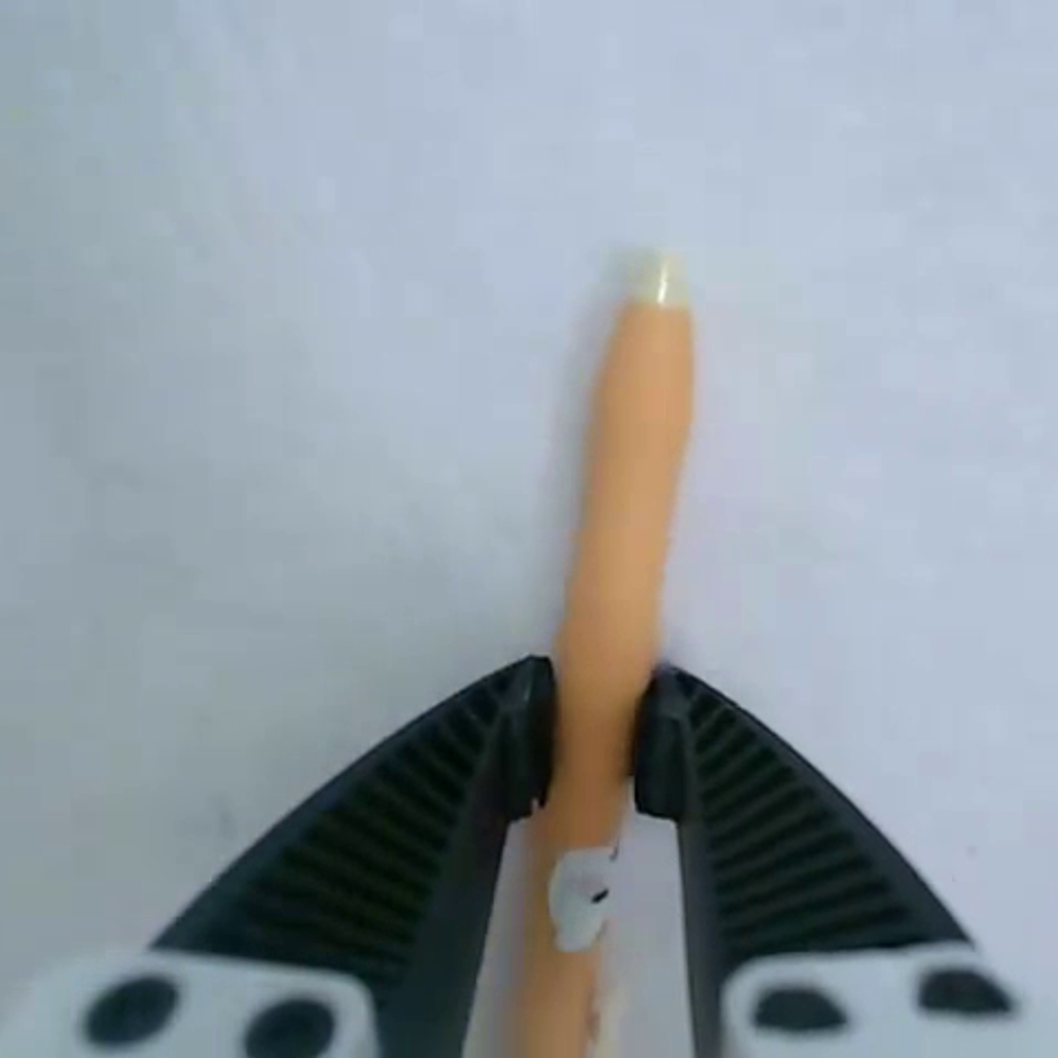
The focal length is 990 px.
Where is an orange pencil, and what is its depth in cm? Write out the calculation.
Position in the image: (640, 413)
Endpoints: (556, 651), (652, 665)
Size in the image = √((652 - 556)² + (665 - 651)²) = 97 px
Physical size ≈ 1.3 cm
Distance from the camera = focal length · physical size / size in the image = 990 · 1.3 / 97 = 13.3 cm
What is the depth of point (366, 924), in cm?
8.7
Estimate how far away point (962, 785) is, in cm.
14.0
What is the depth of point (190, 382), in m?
0.130
